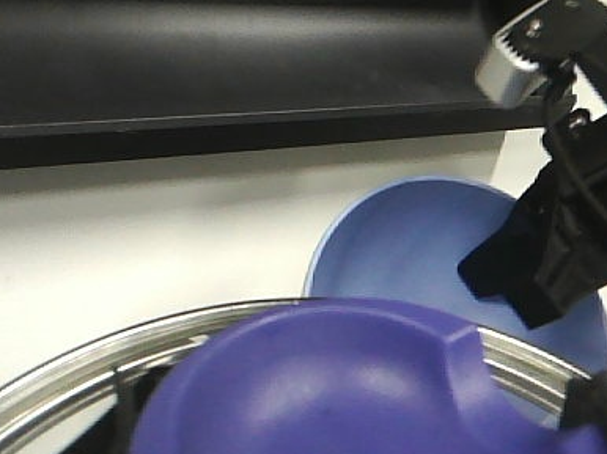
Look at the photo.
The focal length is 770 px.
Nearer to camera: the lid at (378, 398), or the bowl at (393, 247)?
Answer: the lid
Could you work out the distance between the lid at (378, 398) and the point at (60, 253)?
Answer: 0.425 m
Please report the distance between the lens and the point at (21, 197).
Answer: 0.482 m
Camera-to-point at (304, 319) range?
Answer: 0.109 m
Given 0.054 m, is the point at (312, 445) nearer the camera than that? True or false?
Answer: false
